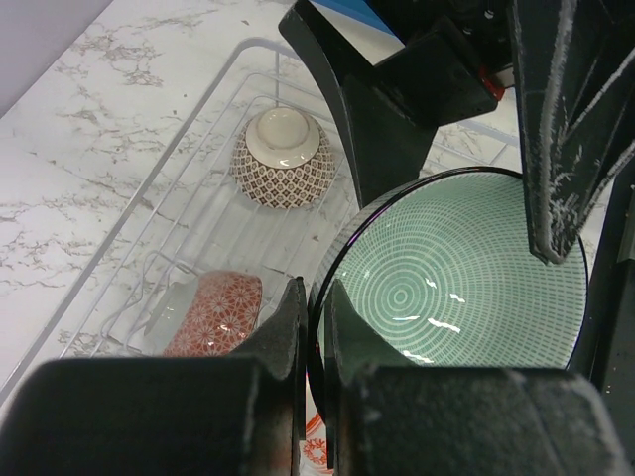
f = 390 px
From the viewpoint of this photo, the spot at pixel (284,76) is 0.501 m away.
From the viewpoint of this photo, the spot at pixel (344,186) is 0.454 m away.
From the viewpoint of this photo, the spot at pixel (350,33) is 0.532 m away.
